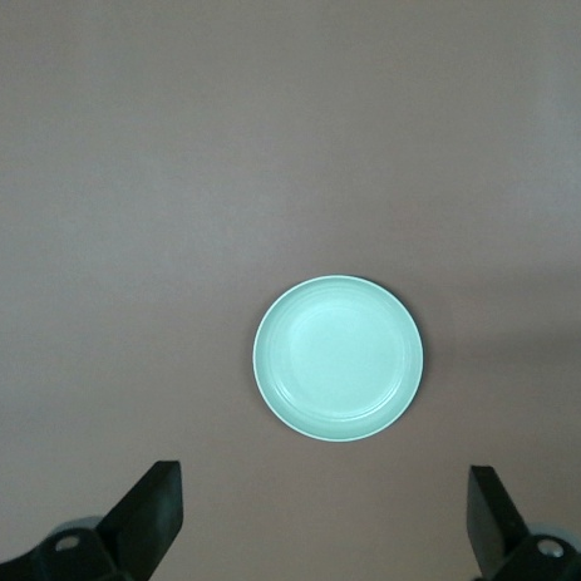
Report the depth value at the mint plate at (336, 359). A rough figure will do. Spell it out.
fifty-nine centimetres
